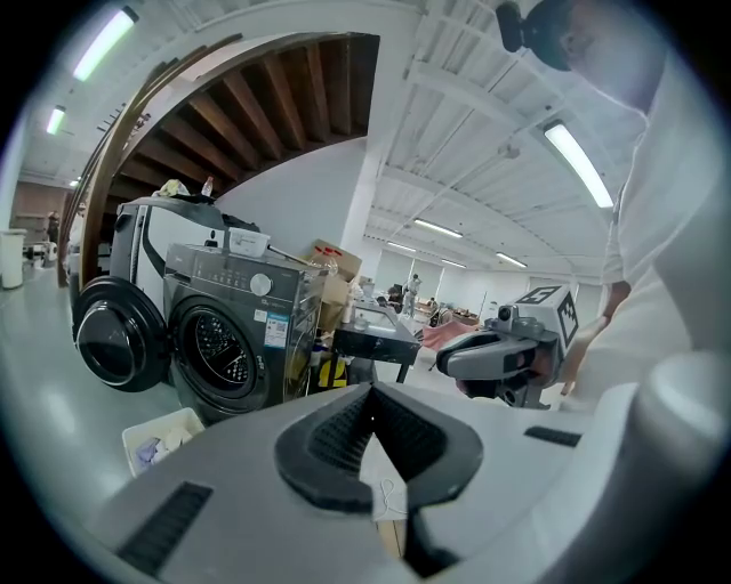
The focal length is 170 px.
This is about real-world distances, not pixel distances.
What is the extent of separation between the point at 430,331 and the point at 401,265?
2.747 m

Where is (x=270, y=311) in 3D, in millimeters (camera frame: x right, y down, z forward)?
(-295, 57, 479)

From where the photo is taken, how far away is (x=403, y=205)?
3.631 m

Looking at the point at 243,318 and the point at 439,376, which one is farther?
the point at 439,376

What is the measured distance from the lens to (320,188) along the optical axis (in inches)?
69.43

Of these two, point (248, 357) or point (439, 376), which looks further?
point (439, 376)

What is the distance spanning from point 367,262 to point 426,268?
70.05 inches

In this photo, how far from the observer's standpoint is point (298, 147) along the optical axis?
1519 millimetres

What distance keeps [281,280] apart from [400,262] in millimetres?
4690

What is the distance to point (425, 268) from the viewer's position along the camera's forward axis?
496.7 cm

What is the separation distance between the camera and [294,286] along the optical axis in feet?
1.597

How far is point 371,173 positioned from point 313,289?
7.722 ft

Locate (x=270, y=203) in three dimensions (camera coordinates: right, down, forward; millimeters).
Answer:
(-1127, -1038, 1703)

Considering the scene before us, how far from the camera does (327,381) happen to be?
1.132 meters

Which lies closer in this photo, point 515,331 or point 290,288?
point 515,331

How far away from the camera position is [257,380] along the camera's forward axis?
1.687 feet

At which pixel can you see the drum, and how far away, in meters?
[219, 345], 0.770 meters

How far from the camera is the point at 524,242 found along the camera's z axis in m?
3.103
